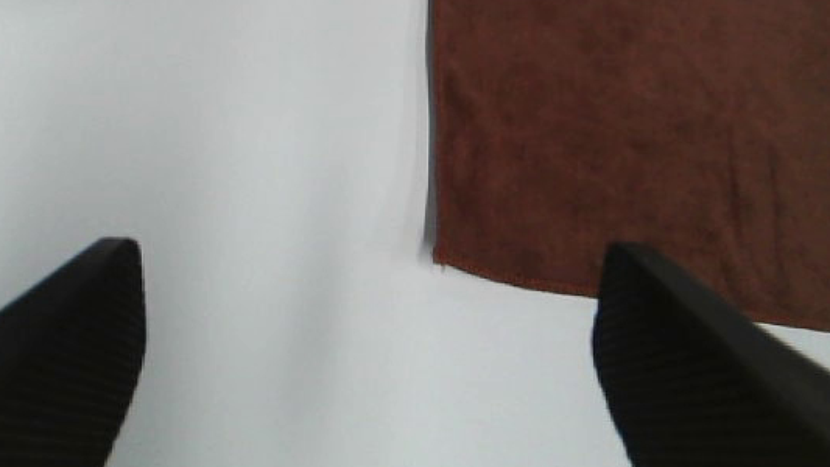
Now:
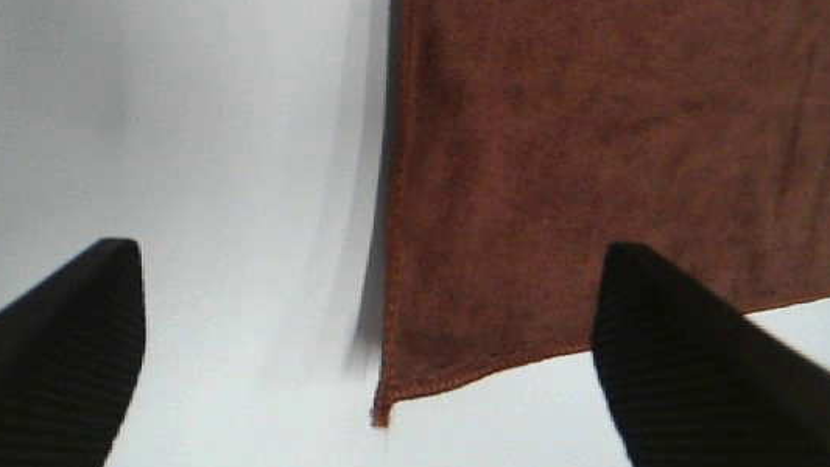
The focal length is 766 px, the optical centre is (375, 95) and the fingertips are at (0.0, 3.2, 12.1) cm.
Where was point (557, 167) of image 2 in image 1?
[542, 164]
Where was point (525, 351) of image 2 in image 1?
[540, 281]
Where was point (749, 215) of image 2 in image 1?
[712, 235]
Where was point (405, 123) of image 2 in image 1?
[441, 116]
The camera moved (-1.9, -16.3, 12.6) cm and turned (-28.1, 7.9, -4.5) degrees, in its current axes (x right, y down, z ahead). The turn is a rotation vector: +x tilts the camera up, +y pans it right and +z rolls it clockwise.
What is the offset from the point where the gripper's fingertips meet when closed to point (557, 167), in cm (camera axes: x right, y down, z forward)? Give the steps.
In image 1: (542, 164)
Lens distortion: small
With the camera's turn undone = (542, 164) rotated by (28.1, -7.9, 4.5) degrees = (450, -217)
Parallax in y = -217 − 167 = -384 px
Pixels from centre = -217 − 95 = -312 px
Depth = (focal length × move down − pixels from centre × move ahead) / parallax = (766 × (-16.3) − (-312) × 12.6) / (-384) = (-12485.8 − (-3931.2)) / (-384) = -8554.6 / (-384) = 22.3 cm
Right of the camera = (x − centre x) × depth / focal length = (557 − 375) × 22.3 / 766 = 5.3 cm
Down from the camera = (y − centre y) × depth / focal length = (167 − 95) × 22.3 / 766 = 2.1 cm
From the fingertips = (right, down, depth) − fingertips = (5.3, 2.1, 22.3) − (0.0, 3.2, 12.1) = (5.3, -1.1, 10.2) cm
Between the fingers? no
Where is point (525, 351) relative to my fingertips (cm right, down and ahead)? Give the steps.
In image 1: (540, 281)
Lens distortion: small
With the camera's turn undone = (540, 281) rotated by (28.1, -7.9, 4.5) degrees = (430, -94)
Parallax in y = -94 − 351 = -445 px
Pixels from centre = -94 − 95 = -189 px
Depth = (focal length × move down − pixels from centre × move ahead) / parallax = (766 × (-16.3) − (-189) × 12.6) / (-445) = (-12485.8 − (-2381.4)) / (-445) = -10104.4 / (-445) = 22.7 cm
Right of the camera = (x − centre x) × depth / focal length = (525 − 375) × 22.7 / 766 = 4.4 cm
Down from the camera = (y − centre y) × depth / focal length = (351 − 95) × 22.7 / 766 = 7.6 cm
From the fingertips = (right, down, depth) − fingertips = (4.4, 7.6, 22.7) − (0.0, 3.2, 12.1) = (4.4, 4.4, 10.6) cm
Between the fingers? no
